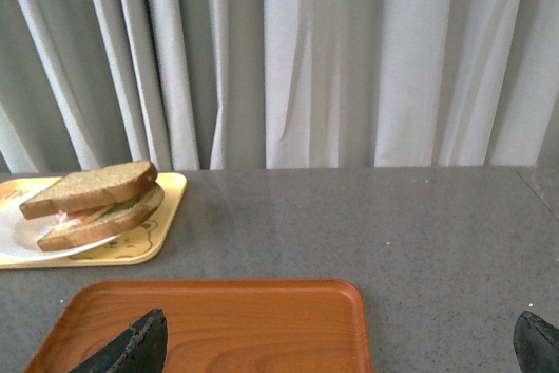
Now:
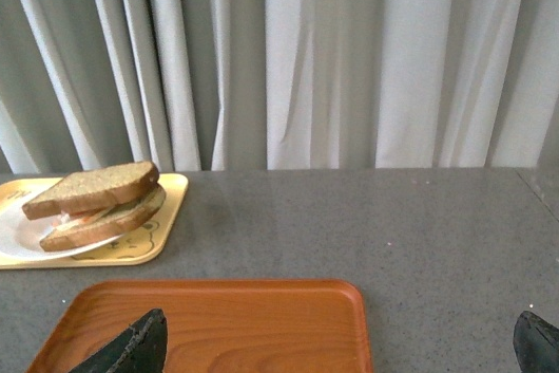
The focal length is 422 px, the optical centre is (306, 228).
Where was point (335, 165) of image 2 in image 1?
[334, 164]
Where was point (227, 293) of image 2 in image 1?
[225, 292]
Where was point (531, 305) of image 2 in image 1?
[530, 305]
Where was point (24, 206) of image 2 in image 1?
[22, 205]
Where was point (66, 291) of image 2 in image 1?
[64, 290]
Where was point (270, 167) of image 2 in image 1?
[269, 166]
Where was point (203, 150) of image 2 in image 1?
[201, 149]
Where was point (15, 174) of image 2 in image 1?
[13, 174]
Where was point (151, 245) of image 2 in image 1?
[149, 245]
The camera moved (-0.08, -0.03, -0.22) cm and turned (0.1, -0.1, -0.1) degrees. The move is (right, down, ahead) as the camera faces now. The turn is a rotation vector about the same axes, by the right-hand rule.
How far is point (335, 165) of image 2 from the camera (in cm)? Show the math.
Match in image 1: (334, 164)
Lens distortion: small
With the camera's turn undone = (334, 164) rotated by (-0.1, 0.1, 0.1) degrees = (335, 165)
Shift in x = 335 − 335 = 0 px, too small to triangulate
Depth ≈ 70.7 cm
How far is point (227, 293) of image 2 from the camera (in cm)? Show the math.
Match in image 1: (225, 292)
Lens distortion: small
With the camera's turn undone = (225, 292) rotated by (-0.1, 0.1, 0.1) degrees = (226, 293)
Shift in x = 226 − 227 = -1 px, too small to triangulate
Depth ≈ 46.1 cm
